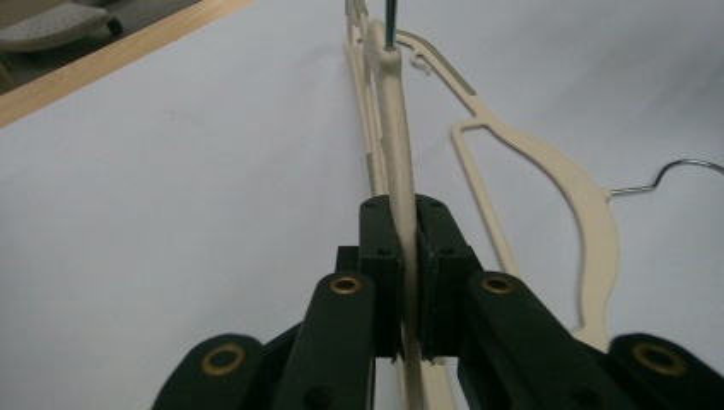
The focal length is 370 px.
[request] From the viewpoint of this shot, is the spot at pixel <157, 233> under 32 cm away?
A: Yes B: No
[reply] A
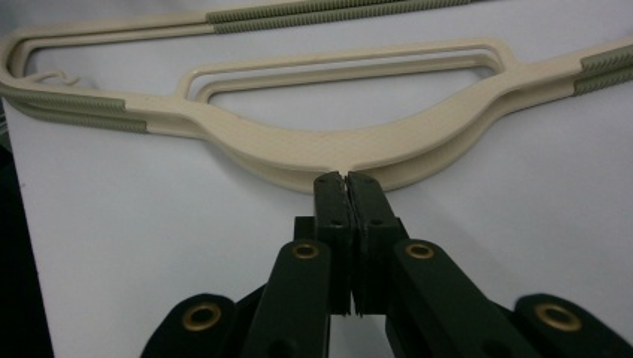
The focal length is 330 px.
[request] From the viewpoint of this shot, is the spot at pixel <602, 231> under 20 cm away?
A: Yes B: No
[reply] A
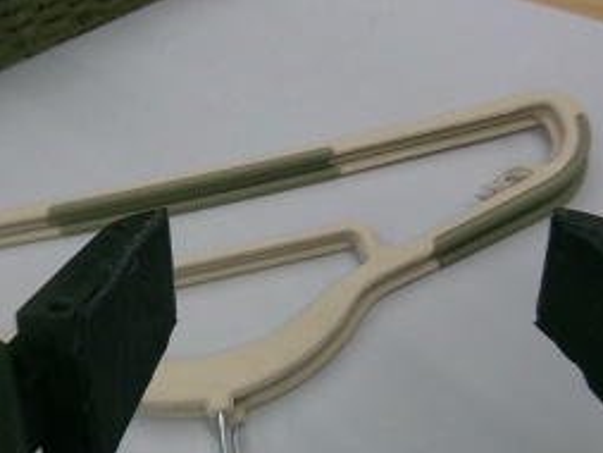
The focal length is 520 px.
[request] From the viewpoint of this shot, is the spot at pixel <387, 194> under 50 cm away?
A: Yes B: No
[reply] A
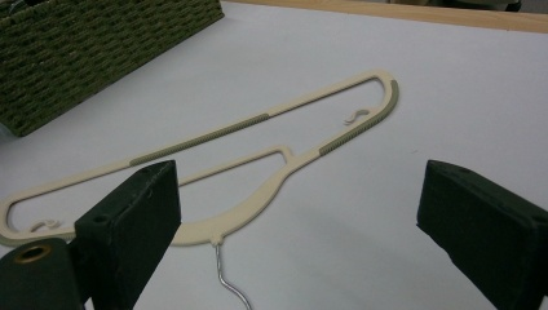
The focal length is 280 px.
[request] From the viewpoint of this shot, is the spot at pixel <101, 110> under 20 cm away?
A: Yes B: No
[reply] B
